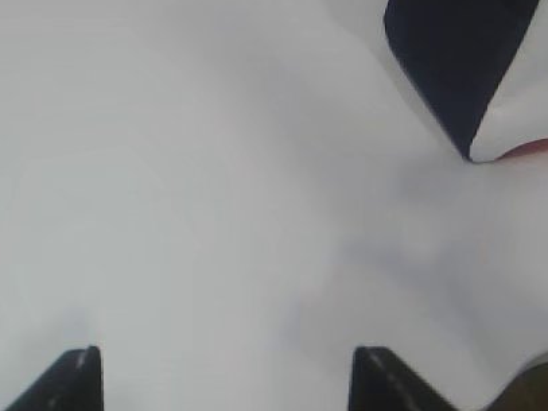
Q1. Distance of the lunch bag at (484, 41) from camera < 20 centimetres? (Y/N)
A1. N.

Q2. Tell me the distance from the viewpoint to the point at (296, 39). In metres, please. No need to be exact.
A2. 0.51 metres.

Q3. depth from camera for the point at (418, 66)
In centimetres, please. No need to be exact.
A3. 46 centimetres.

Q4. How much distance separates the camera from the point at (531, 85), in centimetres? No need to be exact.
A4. 39 centimetres.

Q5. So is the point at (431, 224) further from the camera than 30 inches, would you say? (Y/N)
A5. N.

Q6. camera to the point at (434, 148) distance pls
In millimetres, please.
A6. 448 millimetres.

